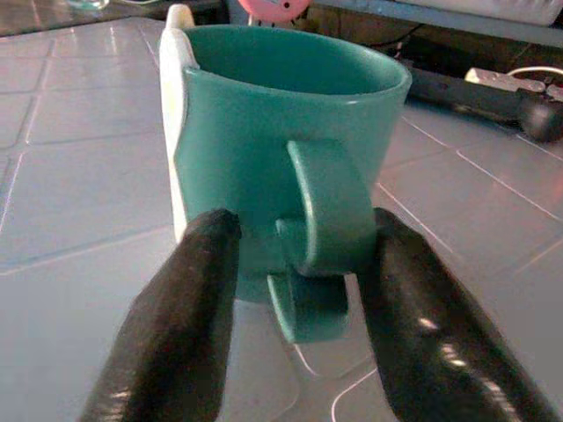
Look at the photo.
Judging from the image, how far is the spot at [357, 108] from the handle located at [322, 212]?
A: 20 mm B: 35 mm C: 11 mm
B: 35 mm

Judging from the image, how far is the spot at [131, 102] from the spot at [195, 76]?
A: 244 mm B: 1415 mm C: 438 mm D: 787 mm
A: 244 mm

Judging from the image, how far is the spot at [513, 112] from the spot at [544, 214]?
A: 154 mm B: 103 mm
A: 154 mm

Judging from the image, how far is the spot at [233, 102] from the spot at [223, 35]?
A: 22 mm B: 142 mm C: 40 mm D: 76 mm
D: 76 mm

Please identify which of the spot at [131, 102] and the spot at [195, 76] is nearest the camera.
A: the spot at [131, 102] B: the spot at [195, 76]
B: the spot at [195, 76]

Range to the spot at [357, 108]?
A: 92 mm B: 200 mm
A: 92 mm

